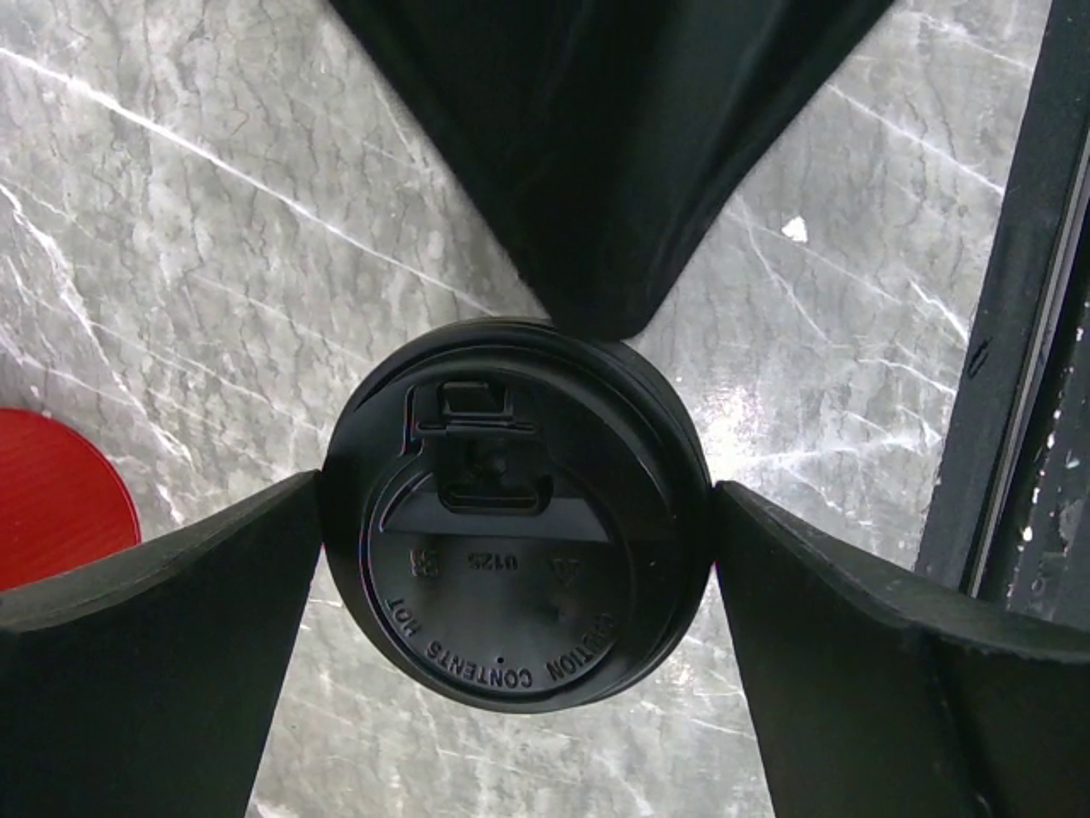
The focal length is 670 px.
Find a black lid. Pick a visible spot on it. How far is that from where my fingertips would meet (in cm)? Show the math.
Where the fingertips would meet: at (516, 492), depth ≈ 14.9 cm
Black lid: at (516, 472), depth ≈ 13.2 cm
Forward = object depth - fingertip depth = 13.2 - 14.9 = -1.7 cm
Right of the fingertips ≈ 0.1 cm
Down from the fingertips ≈ -0.6 cm
Total distance = sqrt(forward^2 + right^2 + down^2) = sqrt((-1.7)^2 + 0.1^2 + (-0.6)^2) = 1.8 cm
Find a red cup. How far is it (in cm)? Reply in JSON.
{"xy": [65, 503], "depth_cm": 25.3}
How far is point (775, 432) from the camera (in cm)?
26.1
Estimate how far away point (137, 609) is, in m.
0.081
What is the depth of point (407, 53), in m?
0.062
